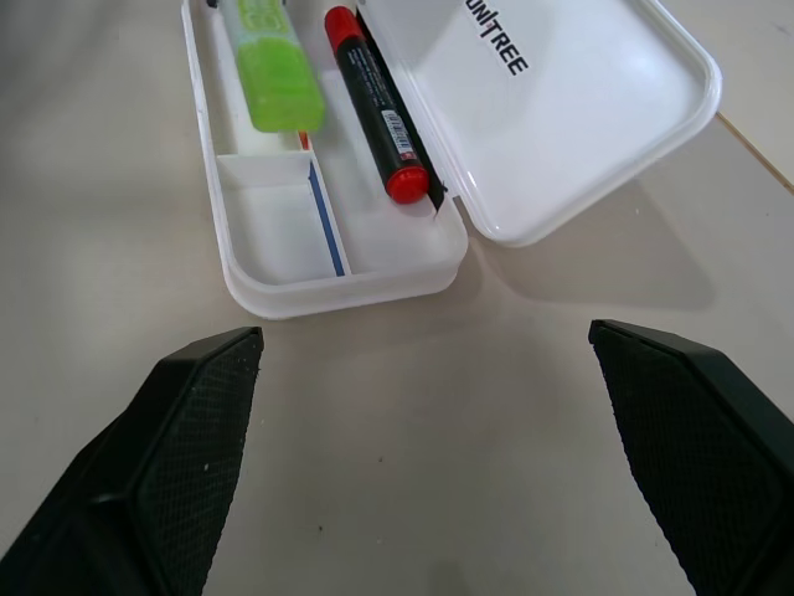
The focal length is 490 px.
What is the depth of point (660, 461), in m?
0.08
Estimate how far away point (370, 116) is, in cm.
19.8
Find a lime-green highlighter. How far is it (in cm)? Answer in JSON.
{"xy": [285, 102], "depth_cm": 19.1}
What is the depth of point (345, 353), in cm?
16.8
